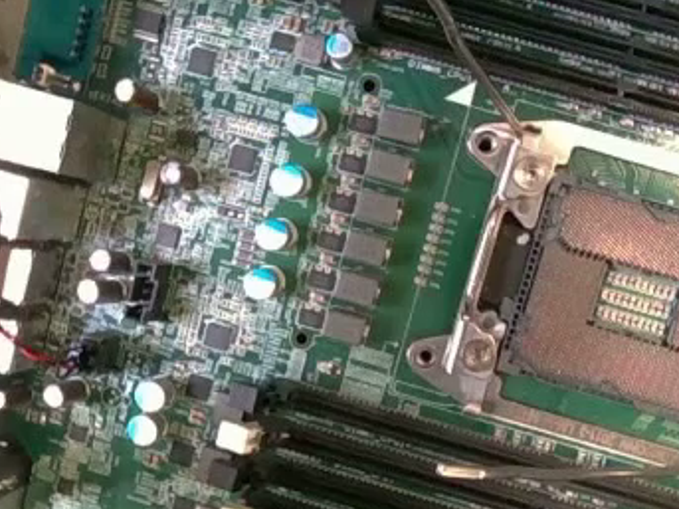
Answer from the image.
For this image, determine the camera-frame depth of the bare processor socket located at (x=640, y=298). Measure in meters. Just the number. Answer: 0.191
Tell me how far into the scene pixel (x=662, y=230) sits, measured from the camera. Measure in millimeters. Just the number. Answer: 190
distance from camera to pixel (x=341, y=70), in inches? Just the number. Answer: 8.0
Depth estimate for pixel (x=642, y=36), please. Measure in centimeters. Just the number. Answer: 19.1
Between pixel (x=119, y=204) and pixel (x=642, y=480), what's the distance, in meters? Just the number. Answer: 0.154
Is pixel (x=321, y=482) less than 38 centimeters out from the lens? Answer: Yes.
